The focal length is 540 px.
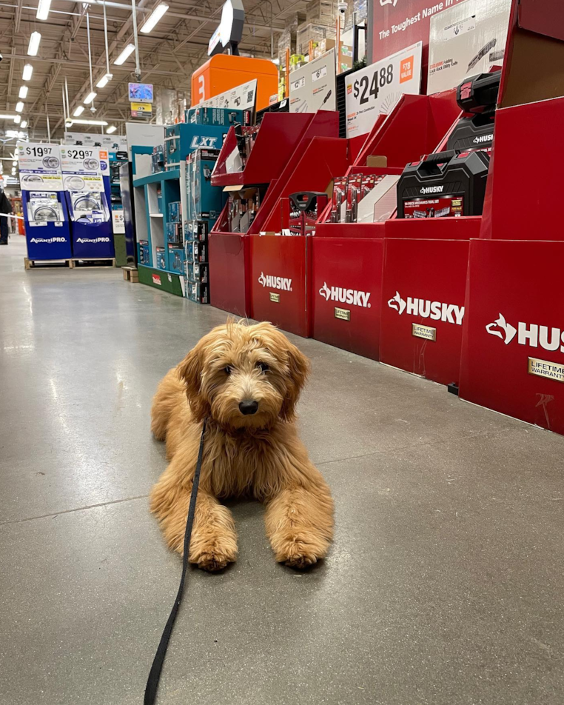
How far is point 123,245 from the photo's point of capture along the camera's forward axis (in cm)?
1188

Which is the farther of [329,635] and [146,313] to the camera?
[146,313]

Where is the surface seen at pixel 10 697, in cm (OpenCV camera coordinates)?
(-57, 73, 114)

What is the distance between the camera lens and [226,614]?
4.52ft

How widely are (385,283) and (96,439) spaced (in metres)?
2.15

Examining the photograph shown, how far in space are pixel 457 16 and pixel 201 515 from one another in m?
4.37

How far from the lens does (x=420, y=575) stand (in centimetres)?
154

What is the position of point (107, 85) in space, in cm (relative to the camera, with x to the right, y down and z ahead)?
(-723, -1106, 2253)

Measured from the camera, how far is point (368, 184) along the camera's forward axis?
418 cm

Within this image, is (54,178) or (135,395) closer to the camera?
(135,395)

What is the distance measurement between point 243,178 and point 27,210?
7.61 metres

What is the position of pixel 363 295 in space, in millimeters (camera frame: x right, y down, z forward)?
(602, -420, 4029)

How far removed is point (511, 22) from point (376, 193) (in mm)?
1540

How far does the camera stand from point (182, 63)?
64.5 feet

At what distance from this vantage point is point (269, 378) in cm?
178

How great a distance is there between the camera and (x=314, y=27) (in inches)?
364

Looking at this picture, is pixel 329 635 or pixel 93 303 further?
pixel 93 303

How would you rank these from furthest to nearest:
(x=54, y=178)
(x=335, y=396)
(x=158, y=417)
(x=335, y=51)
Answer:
(x=54, y=178) → (x=335, y=51) → (x=335, y=396) → (x=158, y=417)

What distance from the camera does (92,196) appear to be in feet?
38.8

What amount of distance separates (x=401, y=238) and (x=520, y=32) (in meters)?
1.26

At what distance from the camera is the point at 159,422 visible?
2516 mm

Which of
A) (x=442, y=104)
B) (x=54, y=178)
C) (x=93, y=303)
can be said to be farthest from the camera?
(x=54, y=178)

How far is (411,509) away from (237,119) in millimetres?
6692
